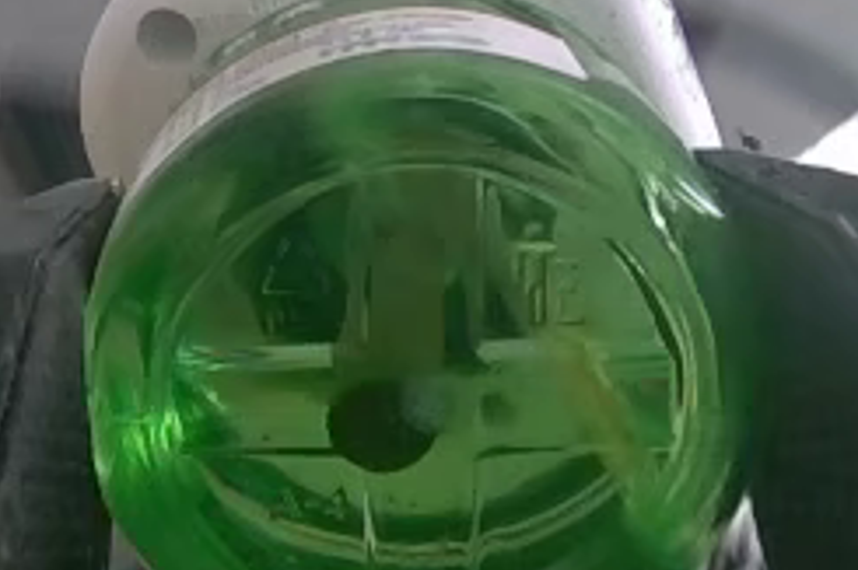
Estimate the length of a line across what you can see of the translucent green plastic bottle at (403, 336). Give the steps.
Physical span ≈ 3.9 cm
Edge pixels: (88, 347), (735, 325)
Span in pixels = sqrt((735 - 88)^2 + (347 - 325)^2) = 647 px
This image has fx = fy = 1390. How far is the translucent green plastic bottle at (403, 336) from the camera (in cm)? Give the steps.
Distance from the camera = focal length * physical span / span in pixels = 1390 * 3.9 / 647 = 8.4 cm
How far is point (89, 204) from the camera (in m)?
0.095
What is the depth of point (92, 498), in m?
0.085
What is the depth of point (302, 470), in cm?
8.7
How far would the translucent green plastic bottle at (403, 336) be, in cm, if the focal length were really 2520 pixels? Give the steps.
Distance from the camera = focal length * physical span / span in pixels = 2520 * 3.9 / 647 = 15.2 cm
